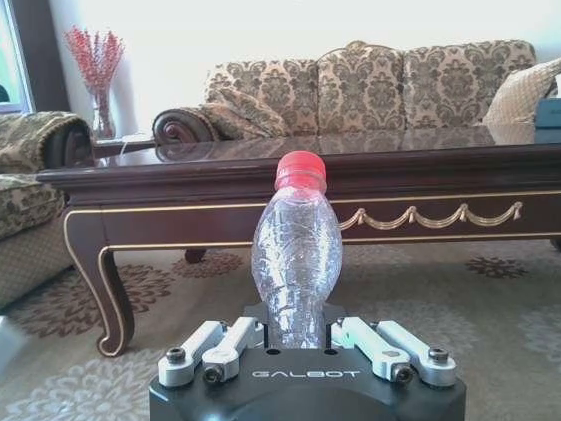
the spot at pixel x=54, y=320 distance to camera (feet):
4.1
the spot at pixel x=539, y=125 distance from viewpoint (feet):
3.8
farther from viewpoint the spot at pixel x=465, y=317 vs the spot at pixel x=210, y=125:
spot at pixel x=210, y=125
farther target (the spot at pixel x=361, y=22, the spot at pixel x=180, y=263):
spot at pixel x=361, y=22
